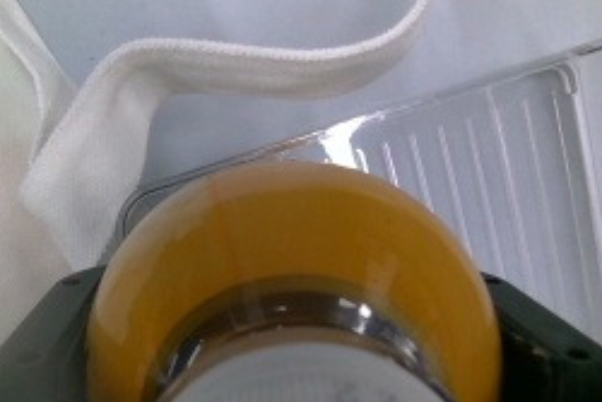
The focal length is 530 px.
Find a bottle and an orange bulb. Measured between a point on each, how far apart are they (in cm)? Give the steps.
Bottle: at (294, 374), depth ≈ 5.9 cm
Orange bulb: at (275, 227), depth ≈ 7.4 cm
Offset across the image ≈ 1.8 cm
Depth offset = 7.4 - 5.9 = 1.5 cm
Distance = √(offset across the image² + depth offset²) = √(1.8² + 1.5²) = 2.3 cm
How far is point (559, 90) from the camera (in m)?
0.188
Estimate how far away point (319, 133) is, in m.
0.192
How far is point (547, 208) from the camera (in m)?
0.197
